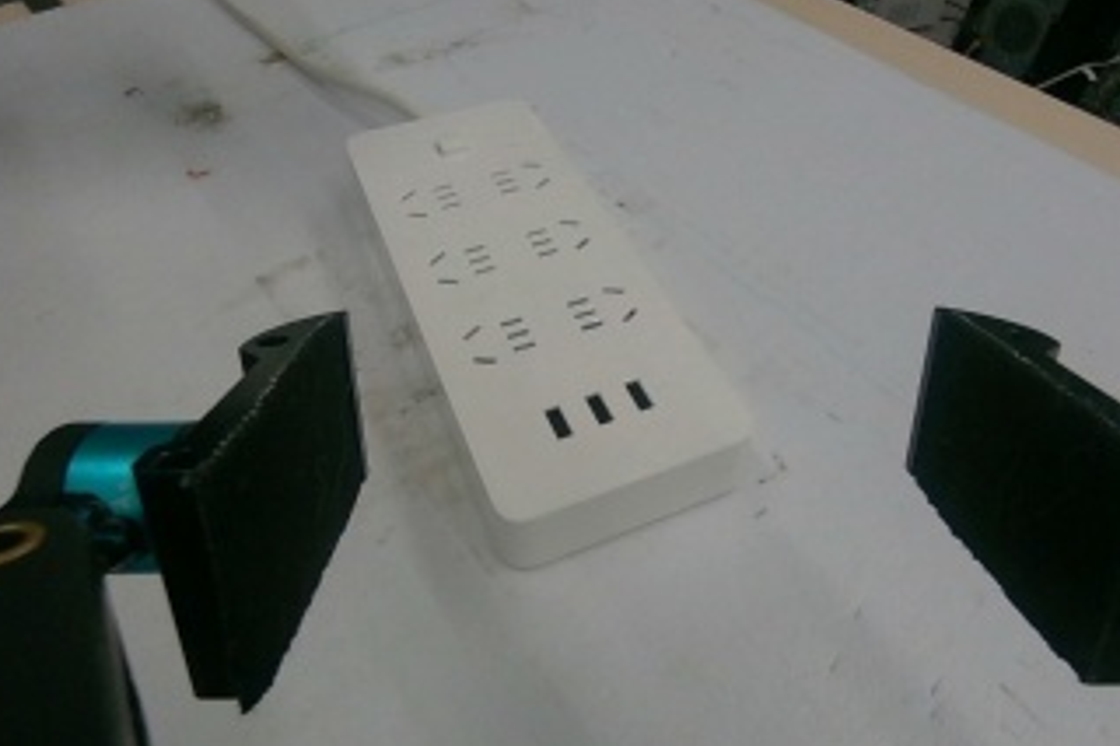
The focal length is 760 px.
Estimate the distance between the camera and the power strip at pixel (x=600, y=418). Reply in plain English. The power strip at pixel (x=600, y=418) lies at roughly 23.8 cm from the camera.
Give your best guess for how wide the power strip at pixel (x=600, y=418) is. Reply in plain English. The power strip at pixel (x=600, y=418) has a width of 8.4 cm.
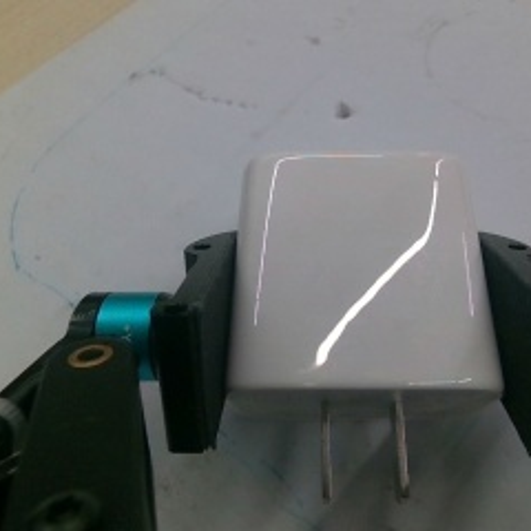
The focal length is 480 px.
Estimate the distance between the camera and the charger block at pixel (x=361, y=332). Reply in plain English. The charger block at pixel (x=361, y=332) lies at roughly 8.2 cm from the camera.
Give your best guess for how wide the charger block at pixel (x=361, y=332) is. Reply in plain English. The charger block at pixel (x=361, y=332) has a width of 4.5 cm.
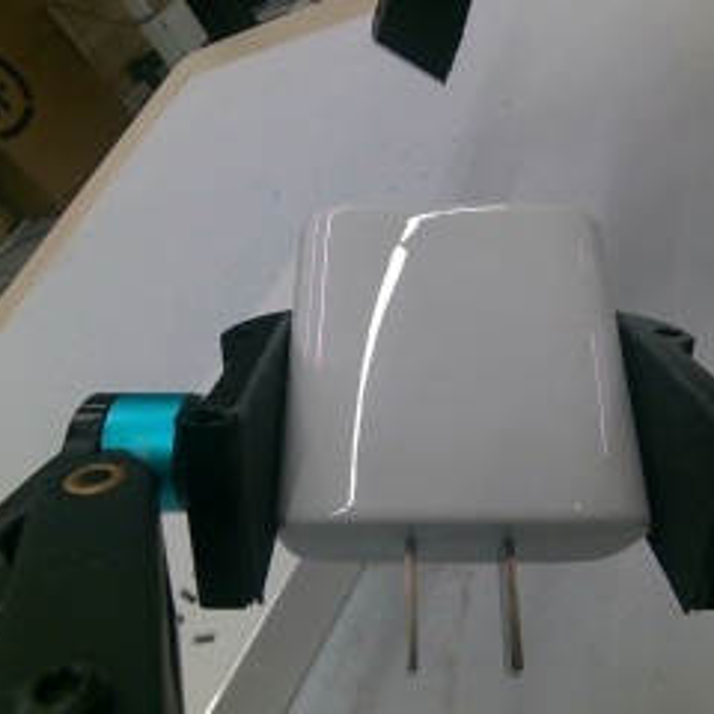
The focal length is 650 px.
Estimate the distance between the camera and the charger block at pixel (x=459, y=444). Reply in plain English. The charger block at pixel (x=459, y=444) lies at roughly 9.1 cm from the camera.
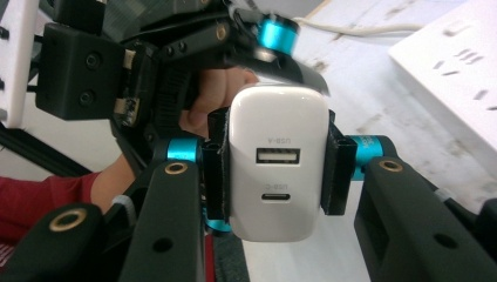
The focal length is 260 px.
Estimate the distance between the camera and the white plug adapter at pixel (x=278, y=113). Reply in plain English. The white plug adapter at pixel (x=278, y=113) lies at roughly 8.3 cm from the camera.
